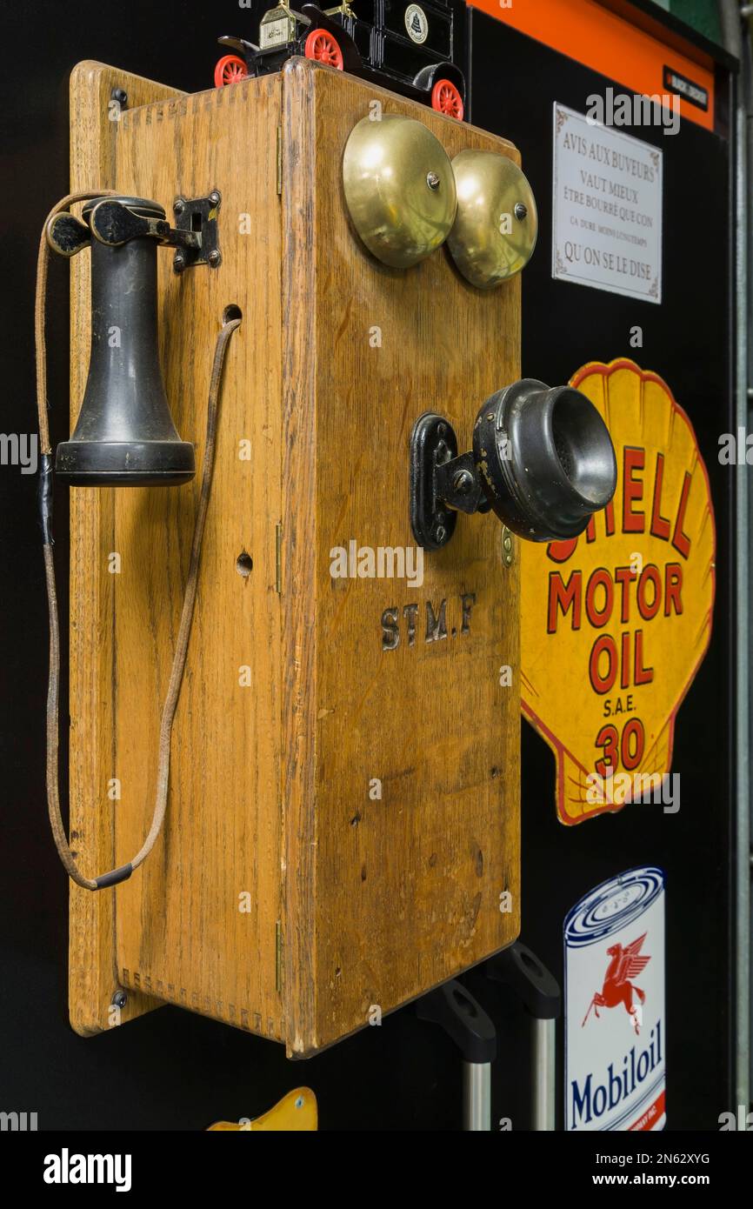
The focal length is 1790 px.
Query: Is the white enamel sign at [616, 1006] nearer to the camera than the receiver earpiece cord, or the other way round?
Result: the receiver earpiece cord
Query: Can you tell how far the point at [269, 395] is from the camera (inches)? No need to be exact.
Result: 33 in
Query: For the log: distance between the oak wooden telephone box at [281, 640] and the white enamel sign at [616, 1006] (inches)? No need to be exact.
Result: 27 in
